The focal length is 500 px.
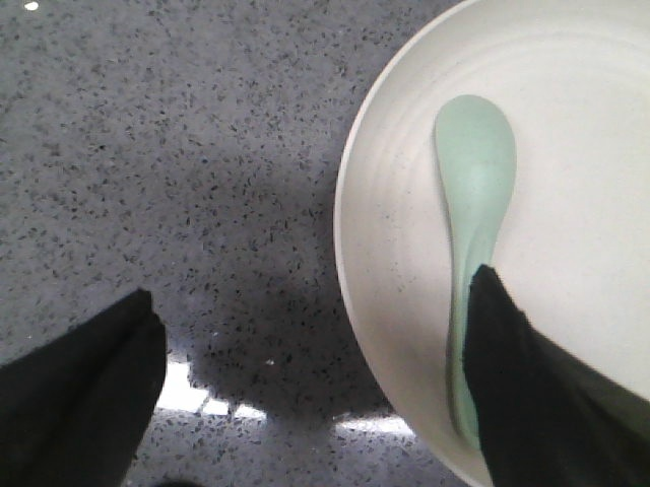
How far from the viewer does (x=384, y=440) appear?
0.678 ft

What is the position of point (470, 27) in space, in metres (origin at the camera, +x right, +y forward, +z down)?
(0.064, 0.220, -0.085)

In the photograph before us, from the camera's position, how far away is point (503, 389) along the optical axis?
9.4 cm

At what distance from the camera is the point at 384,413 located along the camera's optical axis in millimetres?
209

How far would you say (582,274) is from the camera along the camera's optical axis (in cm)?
22.1

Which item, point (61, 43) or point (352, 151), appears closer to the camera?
point (352, 151)

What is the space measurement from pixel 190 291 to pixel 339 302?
6.5 centimetres

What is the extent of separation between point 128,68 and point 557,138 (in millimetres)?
201

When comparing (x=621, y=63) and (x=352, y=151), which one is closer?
(x=352, y=151)

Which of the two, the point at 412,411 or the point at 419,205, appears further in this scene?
the point at 419,205

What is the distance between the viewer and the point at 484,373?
101 millimetres

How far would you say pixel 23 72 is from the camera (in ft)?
0.756

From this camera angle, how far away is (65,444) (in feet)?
0.239

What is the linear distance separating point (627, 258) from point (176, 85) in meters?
0.218

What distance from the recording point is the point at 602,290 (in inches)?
8.66

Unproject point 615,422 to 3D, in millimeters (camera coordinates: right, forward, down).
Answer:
(39, 68, 27)

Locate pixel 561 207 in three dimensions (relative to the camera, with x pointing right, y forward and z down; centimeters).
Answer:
(10.6, 22.5, -0.6)

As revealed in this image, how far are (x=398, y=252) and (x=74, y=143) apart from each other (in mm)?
153

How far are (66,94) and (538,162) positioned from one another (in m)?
0.218

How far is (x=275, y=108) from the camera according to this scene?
232 mm

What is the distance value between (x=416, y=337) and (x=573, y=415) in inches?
5.57
